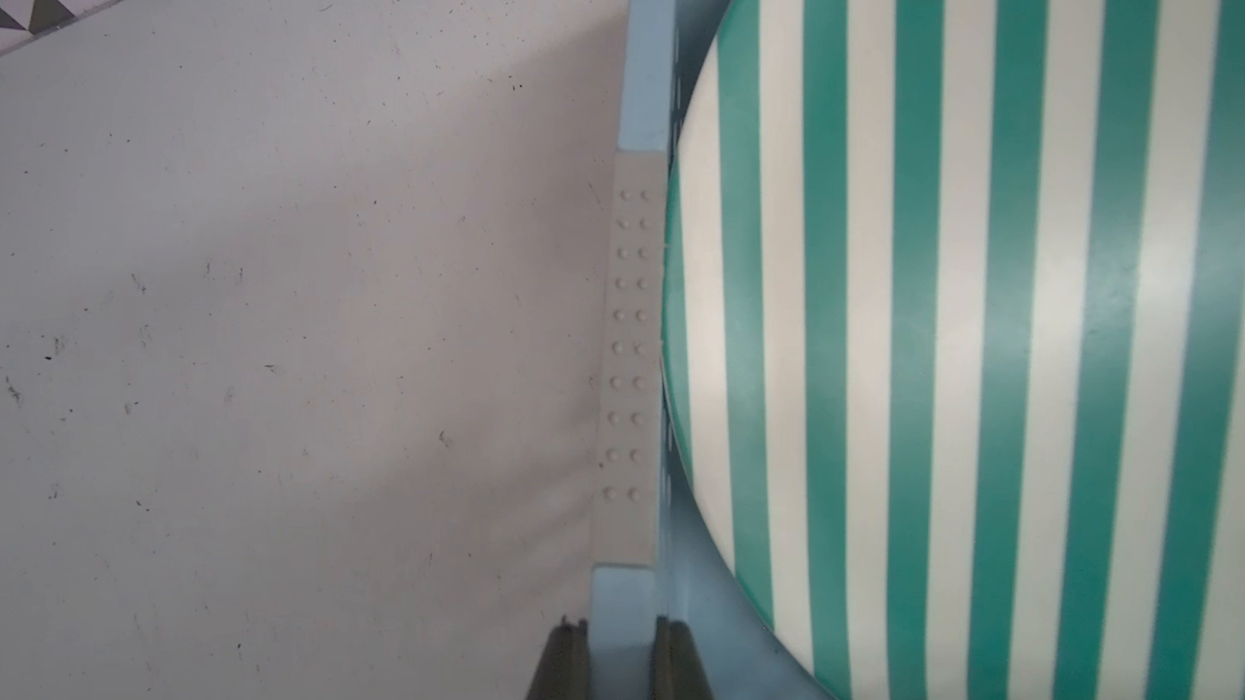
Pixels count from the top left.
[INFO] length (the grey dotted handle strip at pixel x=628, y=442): 8.8 cm
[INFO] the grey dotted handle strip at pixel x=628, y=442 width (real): 1.2 cm
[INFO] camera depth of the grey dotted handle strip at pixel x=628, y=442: 10.7 cm
